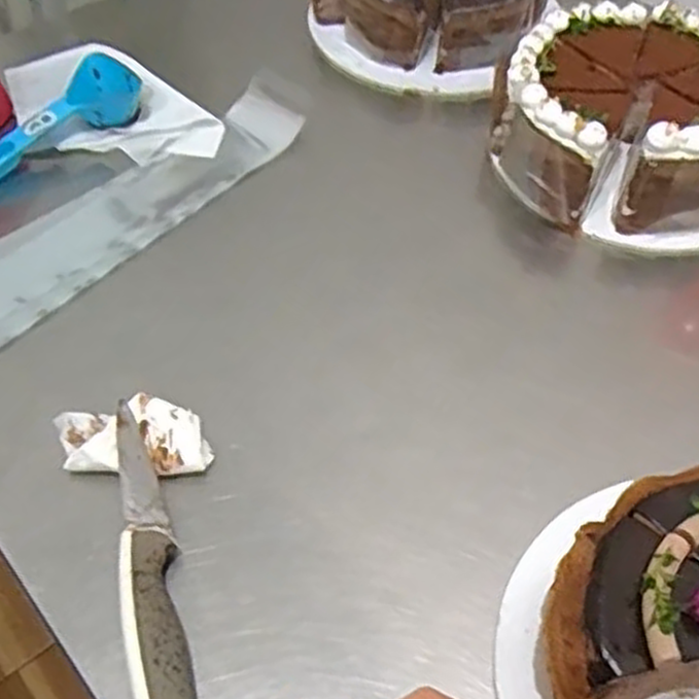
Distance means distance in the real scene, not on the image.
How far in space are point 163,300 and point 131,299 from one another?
2.0cm

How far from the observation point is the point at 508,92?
55.8 cm

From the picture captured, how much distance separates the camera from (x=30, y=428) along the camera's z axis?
1.453ft

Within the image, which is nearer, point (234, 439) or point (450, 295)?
point (234, 439)

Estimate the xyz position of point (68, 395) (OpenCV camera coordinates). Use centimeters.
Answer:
(-15.8, 2.6, 45.7)

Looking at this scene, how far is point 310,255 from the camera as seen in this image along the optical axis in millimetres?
521

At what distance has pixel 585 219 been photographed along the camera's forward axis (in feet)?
1.806

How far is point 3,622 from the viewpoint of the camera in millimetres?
1107

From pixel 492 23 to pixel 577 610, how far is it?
1.528 feet

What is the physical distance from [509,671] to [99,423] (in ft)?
0.799

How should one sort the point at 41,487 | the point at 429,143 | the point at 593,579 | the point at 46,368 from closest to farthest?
the point at 593,579 → the point at 41,487 → the point at 46,368 → the point at 429,143

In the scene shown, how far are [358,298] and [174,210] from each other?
150 millimetres

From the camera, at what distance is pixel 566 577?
347 millimetres

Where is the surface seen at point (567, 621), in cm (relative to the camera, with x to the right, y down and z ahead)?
(9.1, 11.4, 33.3)

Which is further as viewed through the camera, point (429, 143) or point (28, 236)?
point (429, 143)

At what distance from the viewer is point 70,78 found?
60.6cm

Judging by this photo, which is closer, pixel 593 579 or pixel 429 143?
pixel 593 579

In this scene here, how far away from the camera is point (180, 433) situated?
1.389 ft

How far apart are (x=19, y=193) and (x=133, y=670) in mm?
373

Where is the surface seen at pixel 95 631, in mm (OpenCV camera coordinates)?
(-117, 130, 368)

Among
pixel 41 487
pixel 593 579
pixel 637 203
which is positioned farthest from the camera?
pixel 637 203

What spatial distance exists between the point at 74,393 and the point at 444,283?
23.2cm

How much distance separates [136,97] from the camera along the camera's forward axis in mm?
601
